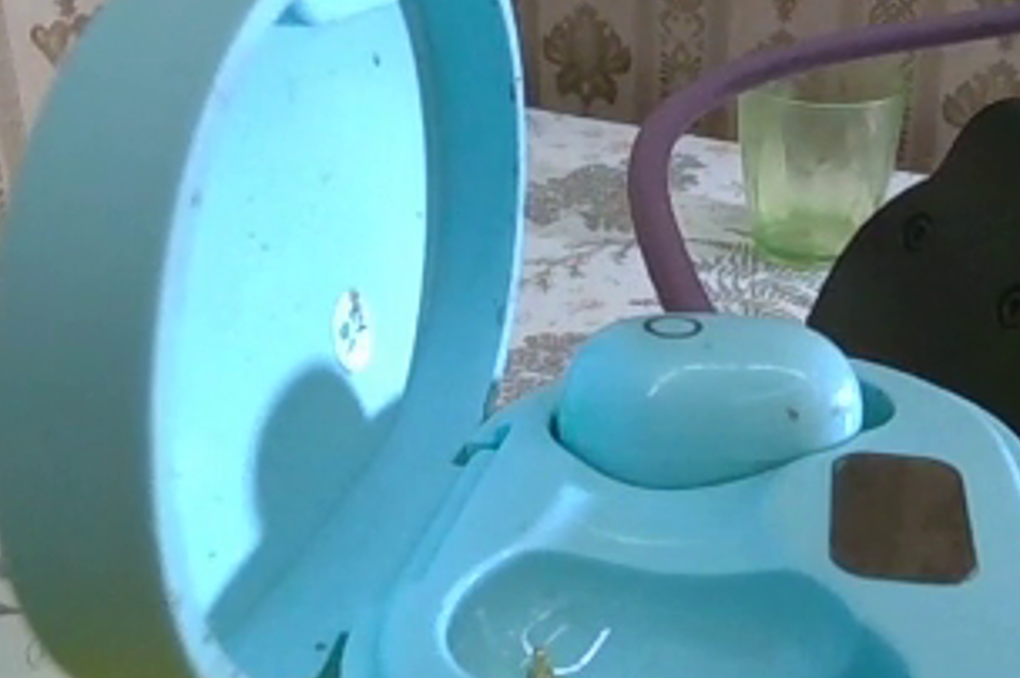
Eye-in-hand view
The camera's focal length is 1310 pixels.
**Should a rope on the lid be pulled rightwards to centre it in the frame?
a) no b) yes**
b

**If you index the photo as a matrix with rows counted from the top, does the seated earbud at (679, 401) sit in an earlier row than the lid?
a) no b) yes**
a

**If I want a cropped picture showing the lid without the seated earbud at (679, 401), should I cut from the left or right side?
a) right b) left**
a

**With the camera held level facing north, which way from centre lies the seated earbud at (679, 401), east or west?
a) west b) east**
b

